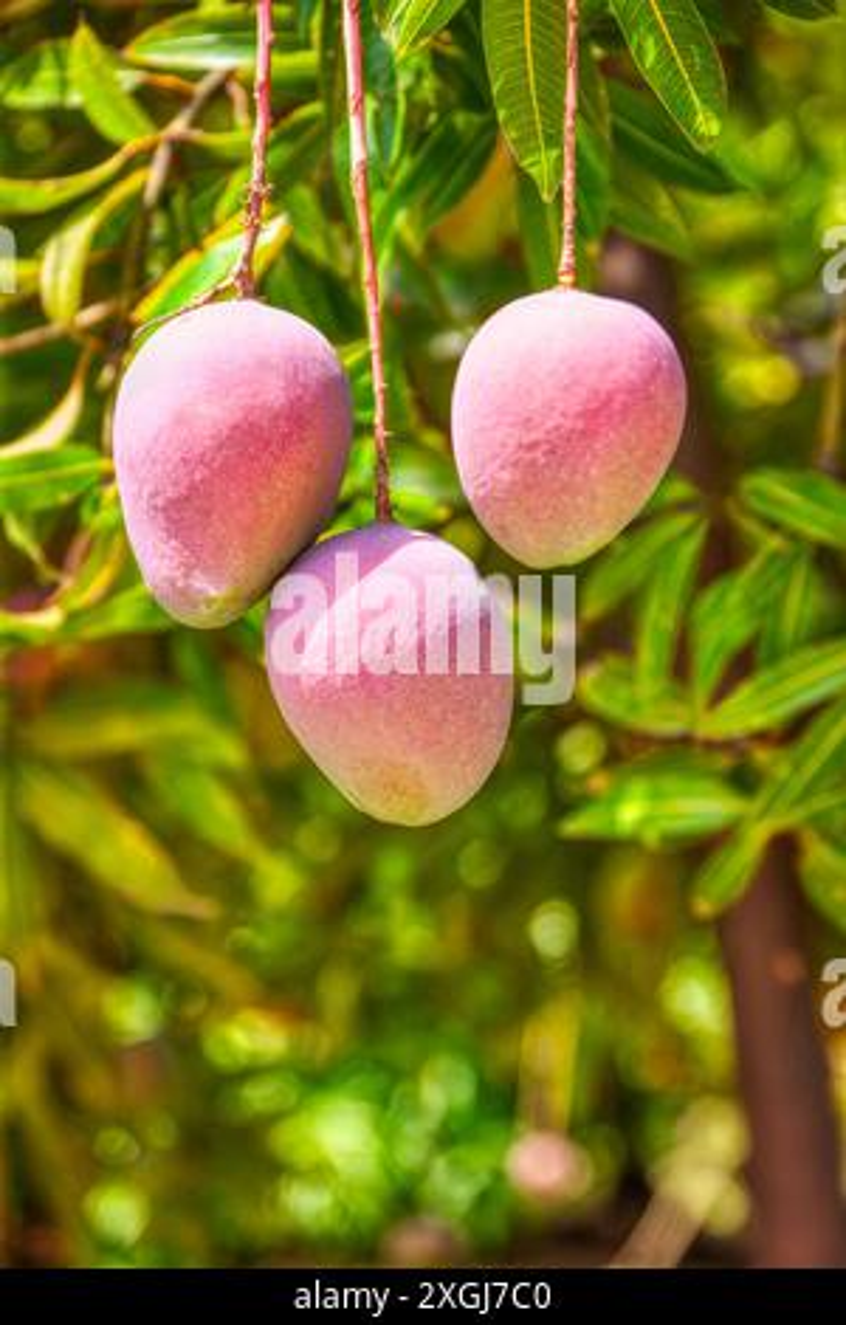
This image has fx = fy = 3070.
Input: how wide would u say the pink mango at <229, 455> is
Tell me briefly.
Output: The pink mango at <229, 455>: about 8.0cm.
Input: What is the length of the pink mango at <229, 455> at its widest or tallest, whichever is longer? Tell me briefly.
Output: Estimated 11.3cm.
